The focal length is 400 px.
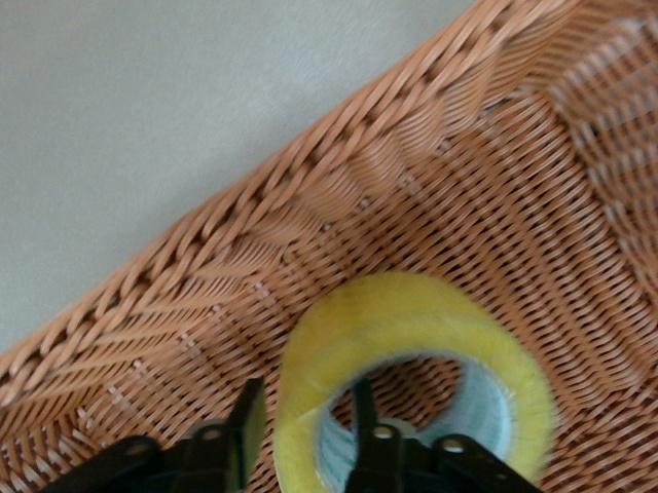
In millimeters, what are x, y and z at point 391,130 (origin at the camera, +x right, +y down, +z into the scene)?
(20, -40, 133)

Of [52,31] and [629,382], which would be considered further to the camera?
[629,382]

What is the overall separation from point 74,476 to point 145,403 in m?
0.110

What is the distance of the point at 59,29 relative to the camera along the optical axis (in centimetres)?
15.7

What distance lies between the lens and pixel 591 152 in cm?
18.0

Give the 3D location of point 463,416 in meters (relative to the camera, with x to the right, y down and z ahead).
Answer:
(0.064, 0.081, 0.193)

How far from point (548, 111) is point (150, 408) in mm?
239

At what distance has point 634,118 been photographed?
15.8 centimetres

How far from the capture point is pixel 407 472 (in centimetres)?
10.5

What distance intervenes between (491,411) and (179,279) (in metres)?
0.136

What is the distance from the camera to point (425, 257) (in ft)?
0.629

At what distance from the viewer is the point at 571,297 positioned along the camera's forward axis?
0.203 metres

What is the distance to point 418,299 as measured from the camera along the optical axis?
15.4 centimetres

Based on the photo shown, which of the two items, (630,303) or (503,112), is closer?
(503,112)

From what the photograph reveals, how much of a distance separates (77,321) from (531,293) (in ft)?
0.653

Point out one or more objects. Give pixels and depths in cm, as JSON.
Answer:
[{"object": "tape", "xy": [412, 350], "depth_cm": 13.9}]

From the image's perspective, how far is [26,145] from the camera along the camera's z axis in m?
0.167

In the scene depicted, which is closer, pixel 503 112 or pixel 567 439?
pixel 503 112
